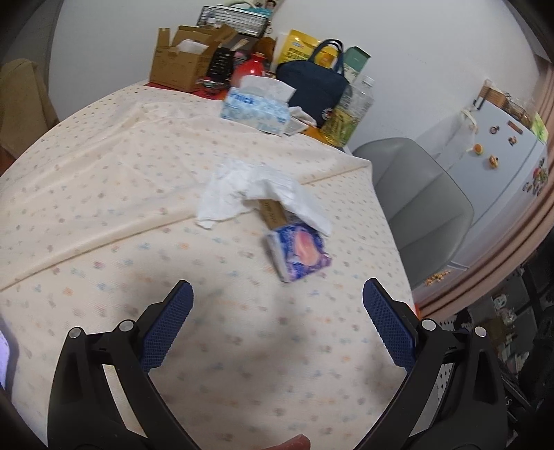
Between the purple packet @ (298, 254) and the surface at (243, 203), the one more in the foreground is the purple packet @ (298, 254).
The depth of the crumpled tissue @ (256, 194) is 8.7 inches.
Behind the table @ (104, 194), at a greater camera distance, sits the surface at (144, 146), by 2.8 inches.
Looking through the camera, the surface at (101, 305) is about 4.6 inches away.
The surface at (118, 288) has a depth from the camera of 5.2 inches.
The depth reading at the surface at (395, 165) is 24.0 inches.
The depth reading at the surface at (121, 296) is 5.1 inches.
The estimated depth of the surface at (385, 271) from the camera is 11.4 inches.
